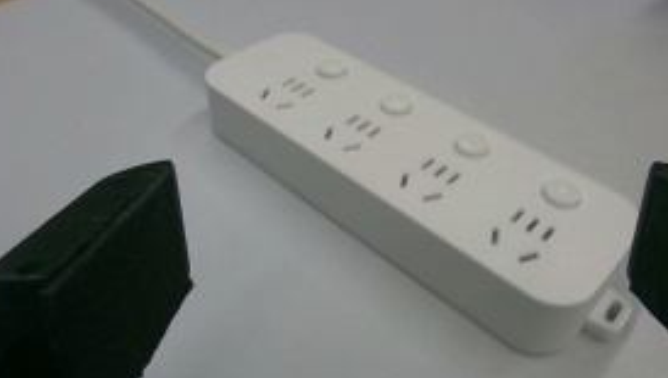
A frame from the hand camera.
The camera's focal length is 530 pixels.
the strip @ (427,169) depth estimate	21 centimetres
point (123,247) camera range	8 centimetres
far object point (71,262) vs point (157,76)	Point (157,76)
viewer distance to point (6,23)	37 centimetres
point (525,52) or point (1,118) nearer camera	Point (1,118)
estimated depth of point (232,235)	23 centimetres
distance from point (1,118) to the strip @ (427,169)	23 centimetres
